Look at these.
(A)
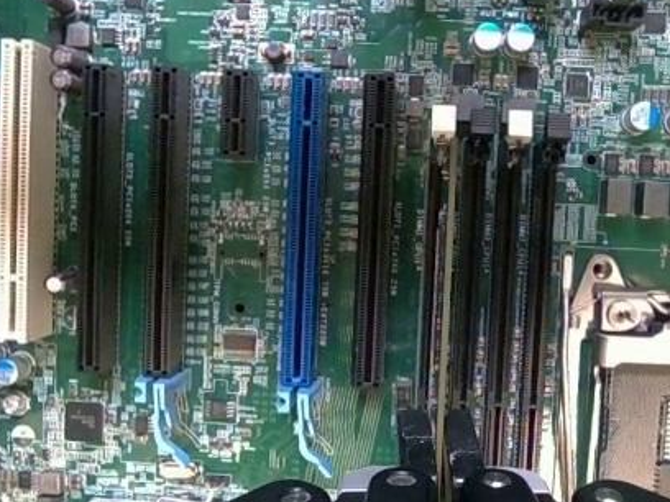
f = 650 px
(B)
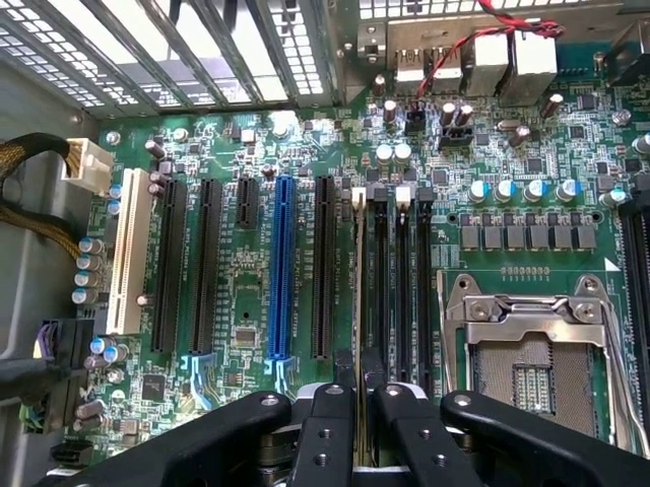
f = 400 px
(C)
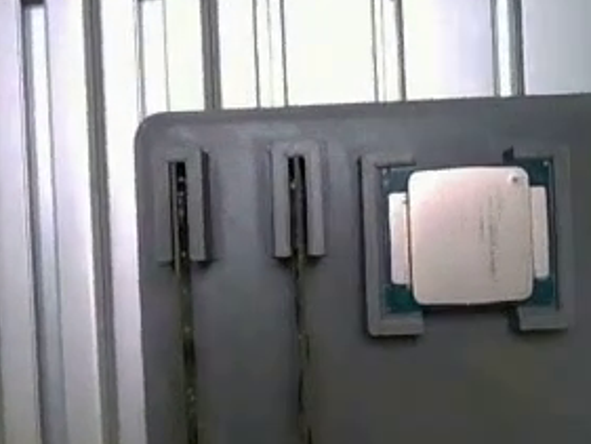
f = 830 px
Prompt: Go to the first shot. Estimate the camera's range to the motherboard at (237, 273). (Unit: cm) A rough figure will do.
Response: 20 centimeters

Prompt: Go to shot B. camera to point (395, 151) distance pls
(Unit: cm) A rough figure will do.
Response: 20 centimeters

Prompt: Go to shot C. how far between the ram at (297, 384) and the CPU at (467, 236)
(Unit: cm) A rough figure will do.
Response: 7 centimeters

